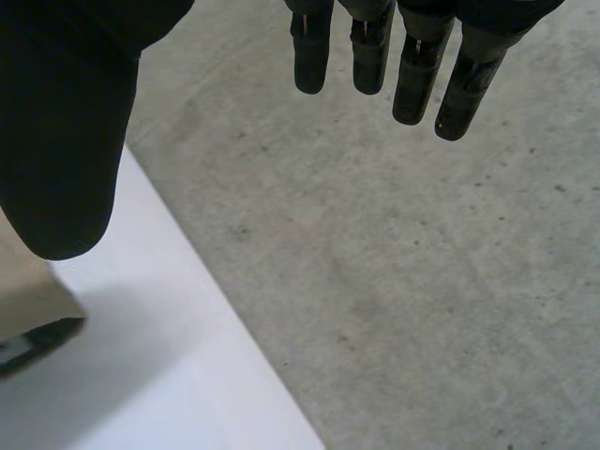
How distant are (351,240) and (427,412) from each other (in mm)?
250

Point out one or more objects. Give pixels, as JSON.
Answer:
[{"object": "shorts", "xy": [28, 295]}]

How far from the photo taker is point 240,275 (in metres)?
0.53

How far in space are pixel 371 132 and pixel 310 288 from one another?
225 mm

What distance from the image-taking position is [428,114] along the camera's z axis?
0.48 m

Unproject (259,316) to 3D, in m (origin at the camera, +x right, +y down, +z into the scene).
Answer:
(-0.053, 0.134, 0.523)

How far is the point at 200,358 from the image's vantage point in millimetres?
385

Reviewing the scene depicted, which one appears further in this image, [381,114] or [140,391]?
[381,114]

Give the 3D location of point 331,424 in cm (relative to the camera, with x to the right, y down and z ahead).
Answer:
(4.8, 28.2, 51.1)

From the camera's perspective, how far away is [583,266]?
449mm

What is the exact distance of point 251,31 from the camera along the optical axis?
1.685 ft

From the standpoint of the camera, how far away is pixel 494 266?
46.7 centimetres

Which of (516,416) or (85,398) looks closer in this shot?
(85,398)

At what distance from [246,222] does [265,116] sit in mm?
150

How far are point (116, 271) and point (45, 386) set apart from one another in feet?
0.46

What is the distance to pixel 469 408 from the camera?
1.565ft

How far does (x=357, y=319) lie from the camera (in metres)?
0.50

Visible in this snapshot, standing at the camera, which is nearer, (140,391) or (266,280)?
(140,391)
